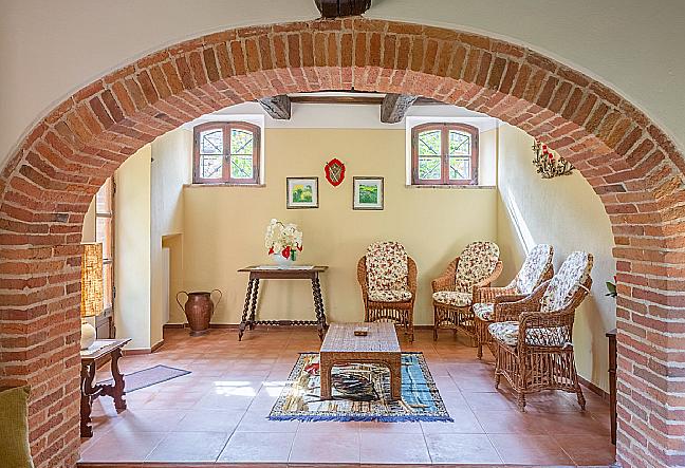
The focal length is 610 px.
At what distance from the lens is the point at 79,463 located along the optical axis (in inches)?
138

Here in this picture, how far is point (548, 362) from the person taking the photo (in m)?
4.63

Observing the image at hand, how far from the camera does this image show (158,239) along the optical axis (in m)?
6.62

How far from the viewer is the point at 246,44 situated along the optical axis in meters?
3.08

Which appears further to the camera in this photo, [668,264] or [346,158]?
[346,158]

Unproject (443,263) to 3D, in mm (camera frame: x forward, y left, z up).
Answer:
(7794, -1285, -377)

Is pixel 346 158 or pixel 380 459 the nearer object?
pixel 380 459

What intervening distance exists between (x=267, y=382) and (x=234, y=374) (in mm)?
457

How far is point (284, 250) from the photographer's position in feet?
24.3

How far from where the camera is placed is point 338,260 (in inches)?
308

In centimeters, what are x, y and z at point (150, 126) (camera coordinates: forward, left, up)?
(340, 106, 60)

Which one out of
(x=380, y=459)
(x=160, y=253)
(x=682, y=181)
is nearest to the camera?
(x=682, y=181)

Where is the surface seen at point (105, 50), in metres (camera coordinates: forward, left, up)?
(3.08, 1.19, 0.92)

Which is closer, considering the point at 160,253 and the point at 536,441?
the point at 536,441

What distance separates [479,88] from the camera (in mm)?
3105

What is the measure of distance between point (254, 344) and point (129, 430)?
2.87 metres

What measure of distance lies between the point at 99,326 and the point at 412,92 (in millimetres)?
3926

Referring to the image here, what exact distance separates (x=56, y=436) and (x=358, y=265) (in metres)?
4.50

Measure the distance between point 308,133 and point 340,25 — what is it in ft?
15.7

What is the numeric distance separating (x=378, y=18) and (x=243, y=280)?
5.31 metres

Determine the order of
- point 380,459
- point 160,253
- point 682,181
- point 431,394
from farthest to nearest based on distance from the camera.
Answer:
point 160,253 > point 431,394 > point 380,459 > point 682,181

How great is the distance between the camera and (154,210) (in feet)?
21.6

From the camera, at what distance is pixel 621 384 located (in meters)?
3.44
